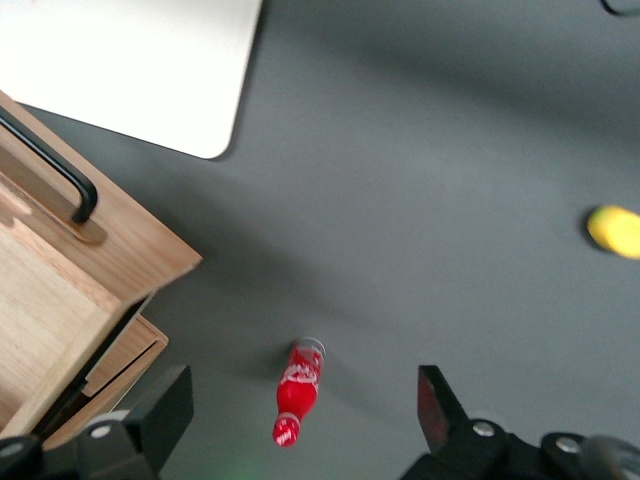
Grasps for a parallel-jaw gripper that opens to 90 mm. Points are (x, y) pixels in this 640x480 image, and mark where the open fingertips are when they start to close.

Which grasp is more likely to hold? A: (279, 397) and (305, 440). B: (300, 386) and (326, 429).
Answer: A

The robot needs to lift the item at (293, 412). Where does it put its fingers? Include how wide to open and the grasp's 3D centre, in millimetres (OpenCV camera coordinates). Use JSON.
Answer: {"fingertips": [[269, 414], [308, 421]], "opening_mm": 46, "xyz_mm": [-41, 206, 447]}

